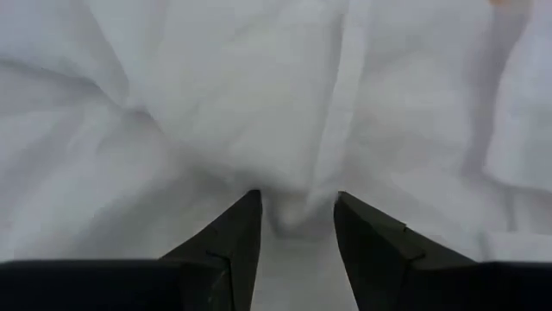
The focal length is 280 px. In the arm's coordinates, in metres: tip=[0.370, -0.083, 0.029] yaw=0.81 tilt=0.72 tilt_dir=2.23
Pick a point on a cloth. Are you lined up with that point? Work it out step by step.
Cloth: pixel (183, 103)
Where the gripper would land if lowered vertically: (297, 213)
Offset right in the image ~ -0.053 m
Offset up in the image ~ 0.047 m
Image right, in the arm's axes = (cos(yaw), sin(yaw)) = (cos(0.81), sin(0.81)) = (0.689, 0.724)
Image up, in the arm's axes = (-sin(yaw), cos(yaw)) = (-0.724, 0.689)
Move = offset right * image right + offset up * image up = -0.053 * (0.689, 0.724) + 0.047 * (-0.724, 0.689) = (-0.071, -0.006) m
Target = tip + move = (0.370, -0.083) + (-0.071, -0.006) = (0.299, -0.089) m
Distance to move = sqrt((-0.071)**2 + (-0.006)**2) = 0.071 m
Lined up (within 0.02 m)? 0.071 >= 0.02, so no
